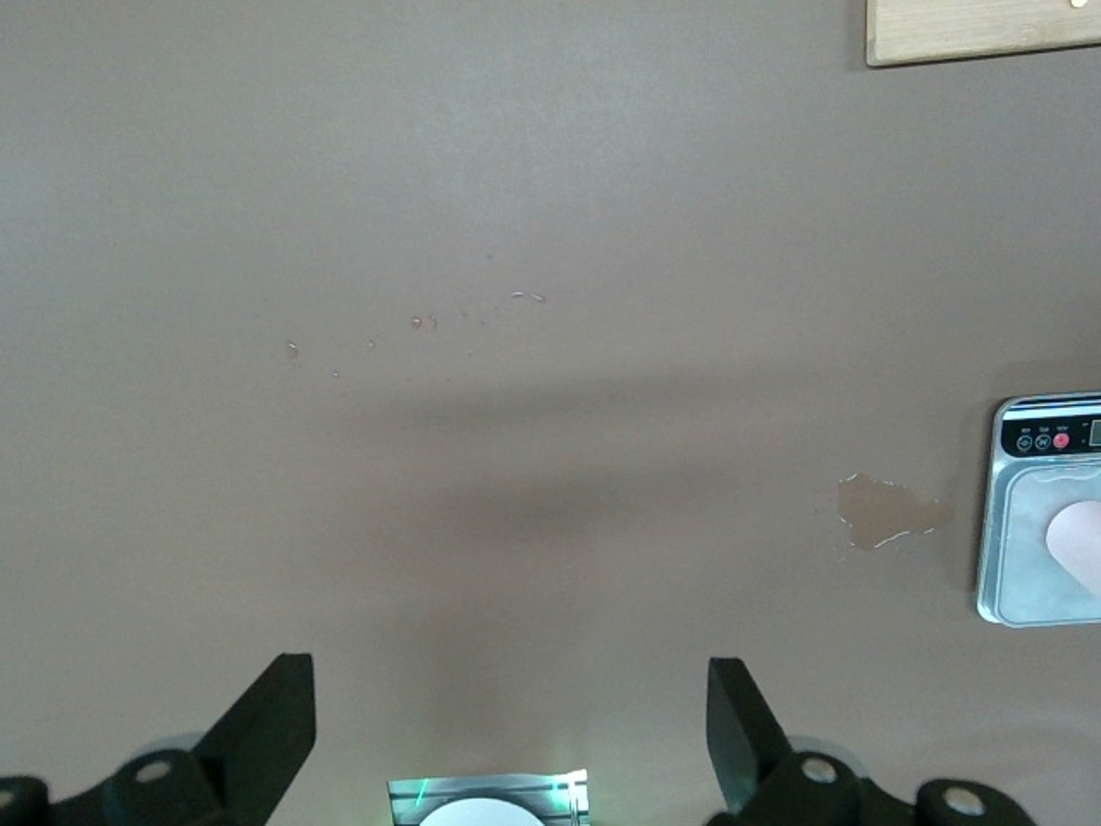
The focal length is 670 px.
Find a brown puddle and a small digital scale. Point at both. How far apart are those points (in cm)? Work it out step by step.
Brown puddle: pixel (881, 511), depth ~ 56.6 cm
Small digital scale: pixel (1041, 529), depth ~ 53.8 cm
Difference across the image ~ 11.8 cm
Depth difference = 56.6 - 53.8 = 2.8 cm
Total distance = sqrt(difference across the image**2 + depth difference**2) = sqrt(11.8**2 + 2.8**2) = 12.1 cm
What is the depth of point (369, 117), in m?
0.48
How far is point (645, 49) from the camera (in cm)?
47.1
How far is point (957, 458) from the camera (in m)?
0.55
